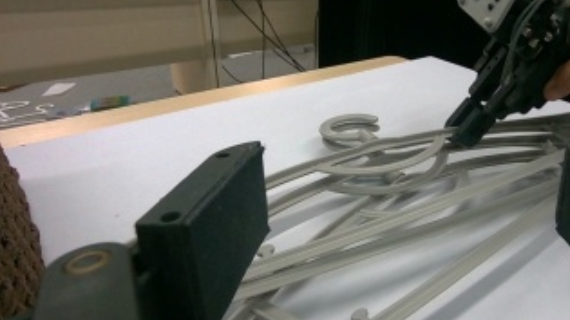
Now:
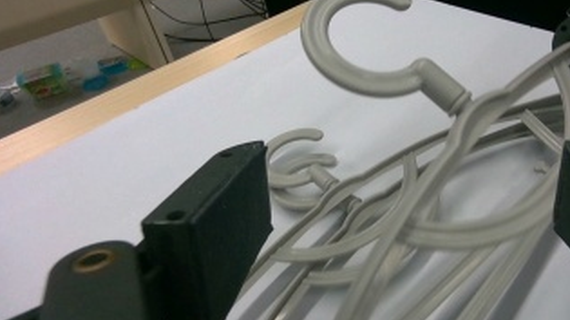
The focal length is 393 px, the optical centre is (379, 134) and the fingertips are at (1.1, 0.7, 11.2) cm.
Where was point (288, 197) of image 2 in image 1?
[338, 147]
